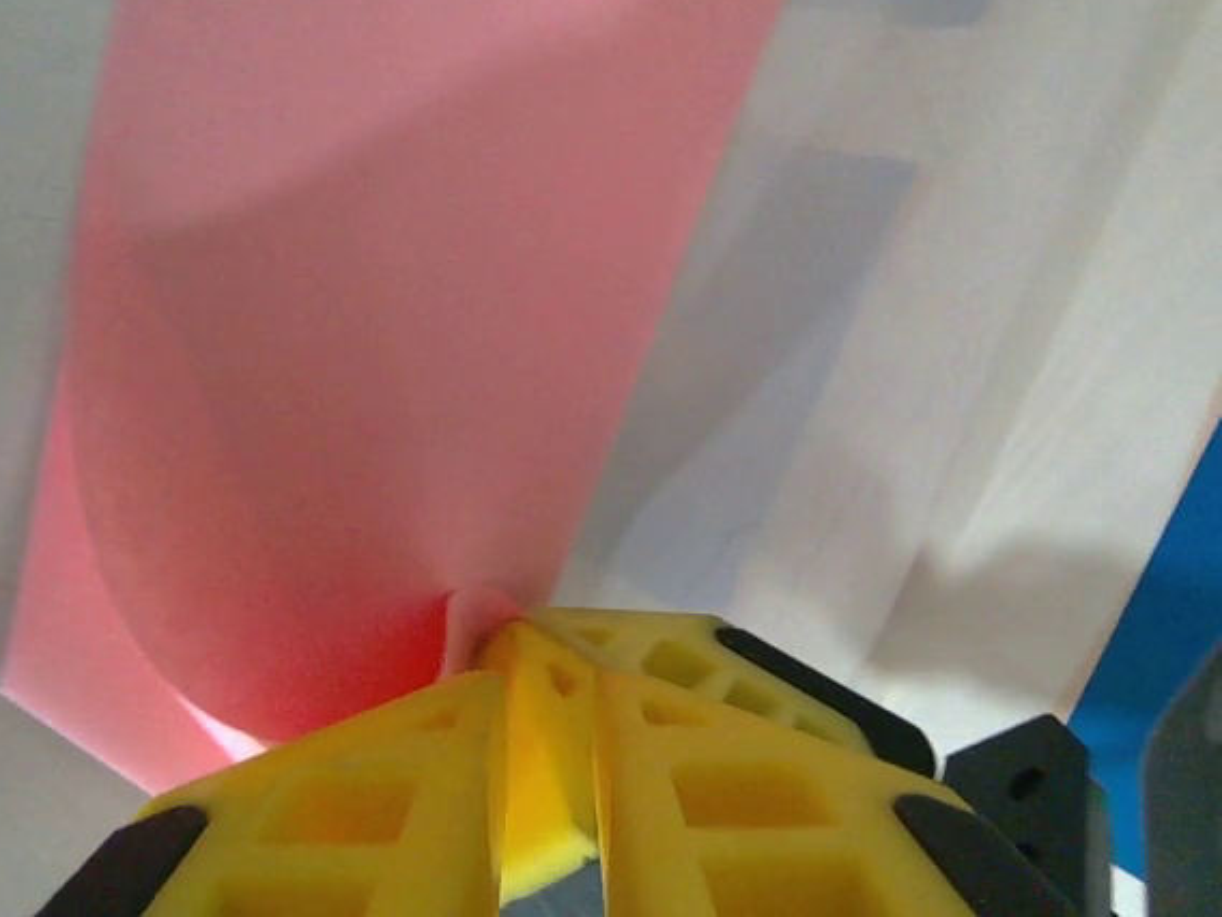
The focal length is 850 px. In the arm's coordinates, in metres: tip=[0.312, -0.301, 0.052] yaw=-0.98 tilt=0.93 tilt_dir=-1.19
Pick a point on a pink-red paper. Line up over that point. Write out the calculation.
Pink-red paper: pixel (411, 130)
Going straight down, the gripper lands at: (349, 583)
Error right in the picture ≈ 0.018 m
Error up in the picture ≈ 0.054 m
Picture right, in the arm's axes = (cos(yaw), sin(yaw)) = (cos(-0.98), sin(-0.98)) = (0.557, -0.830)
Picture up, in the arm's axes = (-sin(yaw), cos(yaw)) = (0.830, 0.557)
Move = error right · picture right + error up · picture up = 0.018 · (0.557, -0.830) + 0.054 · (0.830, 0.557) = (0.055, 0.015) m
New position = tip + move = (0.312, -0.301) + (0.055, 0.015) = (0.367, -0.286) m
Length of the move = √(0.055² + 0.015²) = 0.057 m
Already lined up (within 0.02 m)? 0.057 ≥ 0.02, so no
